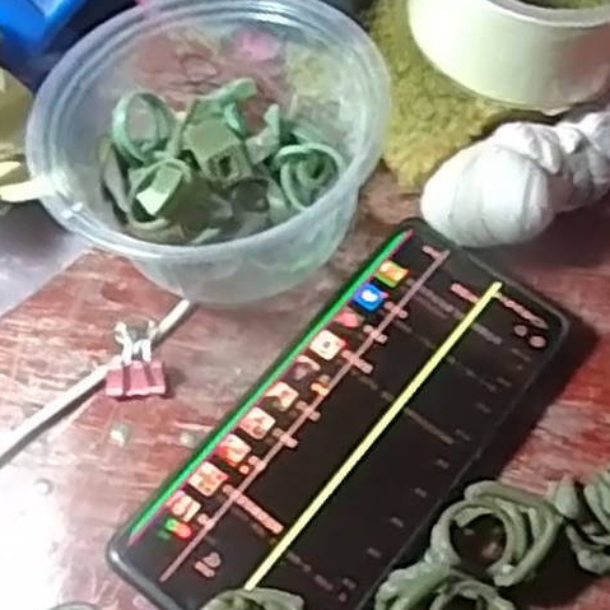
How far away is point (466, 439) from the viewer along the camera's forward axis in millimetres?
298

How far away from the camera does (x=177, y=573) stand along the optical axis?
0.920 ft

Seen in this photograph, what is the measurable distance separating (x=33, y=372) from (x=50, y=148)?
0.078 m

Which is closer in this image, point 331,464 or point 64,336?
point 331,464

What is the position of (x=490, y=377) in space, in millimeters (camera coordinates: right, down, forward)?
(63, 25, 308)

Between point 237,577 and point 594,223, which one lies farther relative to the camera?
point 594,223

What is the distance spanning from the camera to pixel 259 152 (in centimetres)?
32.6

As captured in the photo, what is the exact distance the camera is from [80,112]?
1.049 feet

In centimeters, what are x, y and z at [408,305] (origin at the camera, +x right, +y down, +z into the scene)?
(3.7, 0.0, 32.4)

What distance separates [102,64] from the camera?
0.322 meters

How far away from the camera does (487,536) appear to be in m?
0.292

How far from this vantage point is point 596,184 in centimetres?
33.4

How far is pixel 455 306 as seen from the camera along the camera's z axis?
12.68 inches

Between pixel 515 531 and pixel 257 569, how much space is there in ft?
0.260

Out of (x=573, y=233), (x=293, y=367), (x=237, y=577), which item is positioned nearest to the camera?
(x=237, y=577)

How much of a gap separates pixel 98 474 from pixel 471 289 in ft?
0.472

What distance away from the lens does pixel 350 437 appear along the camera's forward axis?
30.0 centimetres

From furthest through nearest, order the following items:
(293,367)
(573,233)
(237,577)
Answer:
(573,233)
(293,367)
(237,577)

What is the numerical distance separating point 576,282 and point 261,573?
0.515 ft

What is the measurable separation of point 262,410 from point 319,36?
0.422 ft

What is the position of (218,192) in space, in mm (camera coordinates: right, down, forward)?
(-31, -40, 327)

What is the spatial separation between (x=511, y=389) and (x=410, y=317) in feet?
0.141
